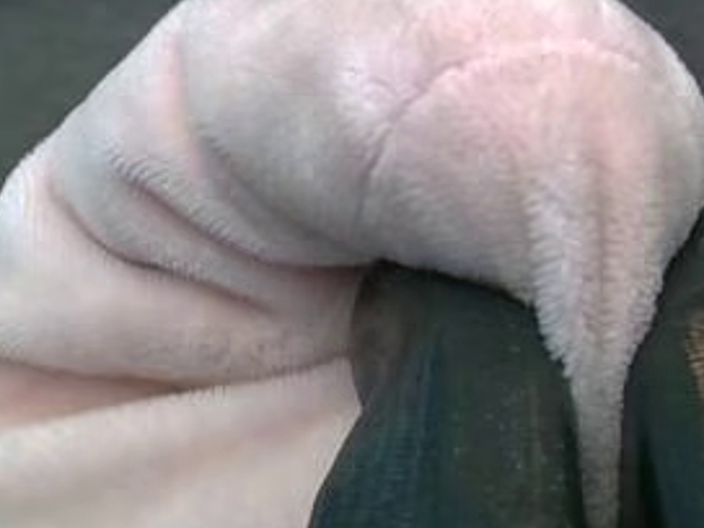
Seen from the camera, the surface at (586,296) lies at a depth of 69 mm.
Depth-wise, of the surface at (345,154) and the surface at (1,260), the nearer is the surface at (345,154).
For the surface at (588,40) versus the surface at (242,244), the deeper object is the surface at (242,244).
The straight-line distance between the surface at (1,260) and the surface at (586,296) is 78 mm.
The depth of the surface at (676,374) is 65 mm.
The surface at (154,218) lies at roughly 111 mm from the camera.
